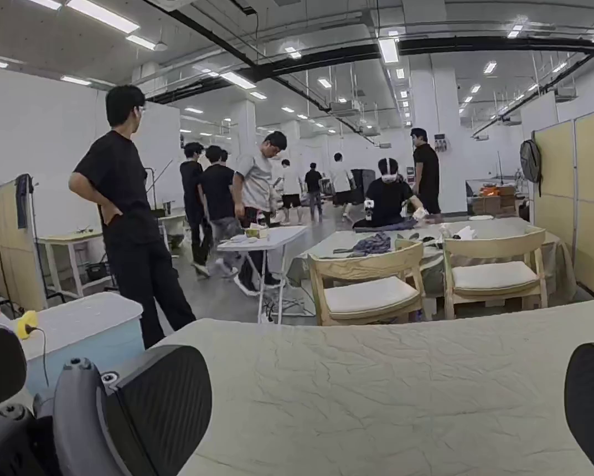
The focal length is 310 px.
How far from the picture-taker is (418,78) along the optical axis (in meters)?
5.890

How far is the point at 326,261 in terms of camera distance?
1378 mm

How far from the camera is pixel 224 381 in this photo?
3.043 feet

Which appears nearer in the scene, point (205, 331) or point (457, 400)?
point (457, 400)

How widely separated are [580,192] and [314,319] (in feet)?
7.664

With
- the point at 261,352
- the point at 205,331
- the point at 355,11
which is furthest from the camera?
the point at 355,11

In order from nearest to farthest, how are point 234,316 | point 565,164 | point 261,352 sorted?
point 261,352 → point 565,164 → point 234,316

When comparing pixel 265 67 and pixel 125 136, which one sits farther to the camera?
pixel 265 67

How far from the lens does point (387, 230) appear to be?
3012 mm

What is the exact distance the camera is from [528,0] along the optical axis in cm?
444.7

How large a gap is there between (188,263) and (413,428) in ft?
16.351

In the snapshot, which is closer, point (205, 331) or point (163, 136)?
point (205, 331)

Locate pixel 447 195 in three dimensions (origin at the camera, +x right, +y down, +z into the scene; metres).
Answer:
(3.200, -0.871, 6.117)

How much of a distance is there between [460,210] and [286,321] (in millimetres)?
5235

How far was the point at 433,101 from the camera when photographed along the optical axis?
5887 mm

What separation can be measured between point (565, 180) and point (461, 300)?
1.657m

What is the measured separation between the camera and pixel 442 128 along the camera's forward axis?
5.891m

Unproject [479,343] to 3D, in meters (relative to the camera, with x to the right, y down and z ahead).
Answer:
(0.554, 0.360, 0.851)

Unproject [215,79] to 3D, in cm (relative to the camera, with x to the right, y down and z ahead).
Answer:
(-218.4, -369.3, 696.9)

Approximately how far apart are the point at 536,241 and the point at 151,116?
23.758 ft

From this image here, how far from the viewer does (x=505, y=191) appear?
560.0 centimetres

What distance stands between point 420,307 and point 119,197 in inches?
65.28

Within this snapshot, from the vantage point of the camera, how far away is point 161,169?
646.1cm
